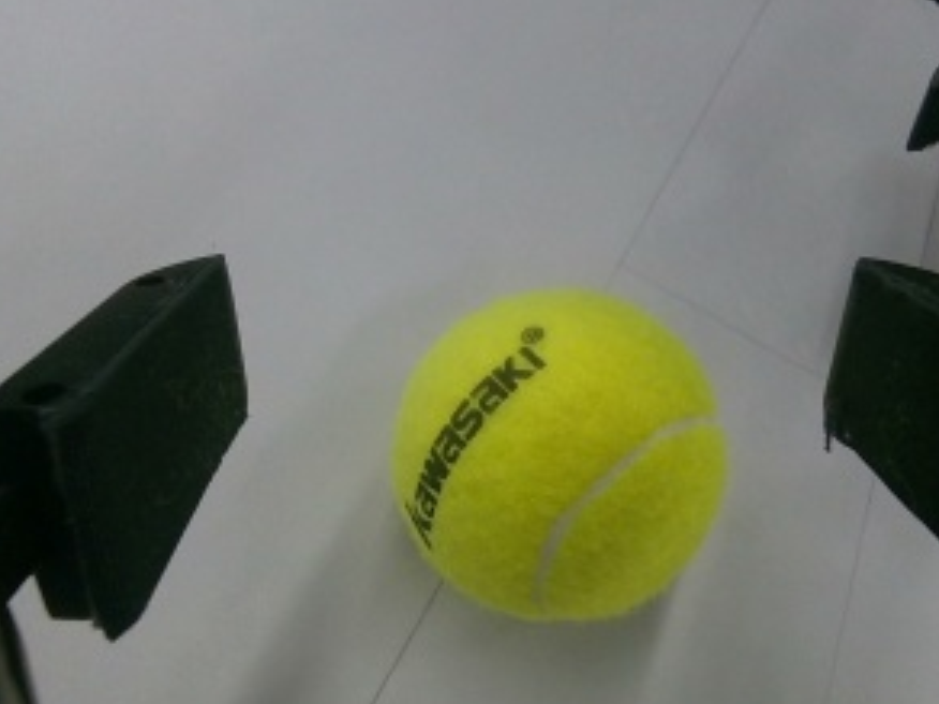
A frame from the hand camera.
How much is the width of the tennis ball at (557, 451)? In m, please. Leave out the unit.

0.062

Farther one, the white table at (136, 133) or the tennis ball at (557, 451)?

white table

